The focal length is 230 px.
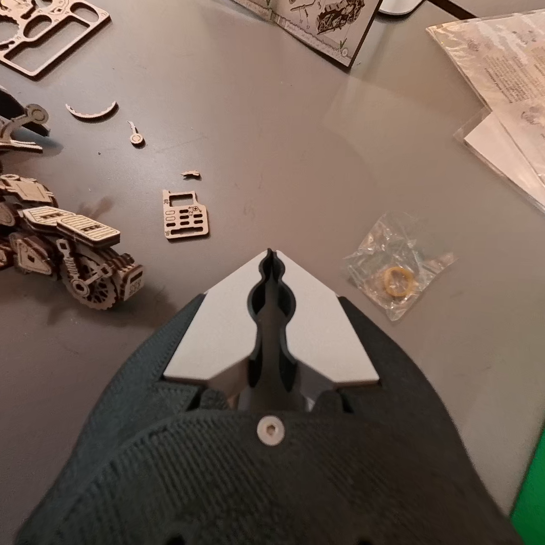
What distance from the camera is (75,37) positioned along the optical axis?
192 millimetres

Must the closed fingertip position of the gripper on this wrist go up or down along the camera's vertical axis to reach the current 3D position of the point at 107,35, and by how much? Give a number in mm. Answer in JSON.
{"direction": "up", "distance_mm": 189}

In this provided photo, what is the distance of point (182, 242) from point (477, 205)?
0.745 feet

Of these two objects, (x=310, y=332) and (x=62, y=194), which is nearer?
(x=310, y=332)

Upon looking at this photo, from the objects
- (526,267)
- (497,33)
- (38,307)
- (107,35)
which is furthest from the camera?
(497,33)

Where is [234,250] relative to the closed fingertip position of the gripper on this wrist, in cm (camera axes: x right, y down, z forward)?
(-2.6, -0.1, 0.3)

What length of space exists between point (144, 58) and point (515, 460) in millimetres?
389

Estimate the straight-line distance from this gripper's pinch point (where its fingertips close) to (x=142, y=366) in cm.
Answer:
10.3

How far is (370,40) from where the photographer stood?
0.223 meters

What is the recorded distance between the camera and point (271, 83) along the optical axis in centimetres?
19.8

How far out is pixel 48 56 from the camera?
0.185 metres

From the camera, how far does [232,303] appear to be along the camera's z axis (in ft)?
0.298

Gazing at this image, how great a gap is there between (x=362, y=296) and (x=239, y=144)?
0.147 meters

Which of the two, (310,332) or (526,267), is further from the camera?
(526,267)

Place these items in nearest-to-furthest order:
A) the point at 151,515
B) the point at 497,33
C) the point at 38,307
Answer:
the point at 151,515, the point at 38,307, the point at 497,33

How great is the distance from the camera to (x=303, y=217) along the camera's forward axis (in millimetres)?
167

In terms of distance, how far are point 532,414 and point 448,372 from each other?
0.183 ft

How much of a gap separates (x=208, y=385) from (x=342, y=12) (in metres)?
0.285

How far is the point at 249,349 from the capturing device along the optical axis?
0.072 meters

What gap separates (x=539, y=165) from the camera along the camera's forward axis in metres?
0.197

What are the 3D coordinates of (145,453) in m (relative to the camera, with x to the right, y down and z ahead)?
(-0.026, 0.037, 0.046)

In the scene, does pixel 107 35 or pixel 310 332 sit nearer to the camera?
pixel 310 332

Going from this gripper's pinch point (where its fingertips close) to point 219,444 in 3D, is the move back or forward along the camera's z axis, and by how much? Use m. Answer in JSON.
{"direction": "back", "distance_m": 0.105}

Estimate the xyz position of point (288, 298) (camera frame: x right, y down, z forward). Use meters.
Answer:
(0.007, 0.011, 0.099)

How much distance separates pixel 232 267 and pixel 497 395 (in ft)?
0.611

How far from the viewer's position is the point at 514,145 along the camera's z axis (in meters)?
0.200

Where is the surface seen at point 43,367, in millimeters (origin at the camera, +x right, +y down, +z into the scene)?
(-128, 53, 128)
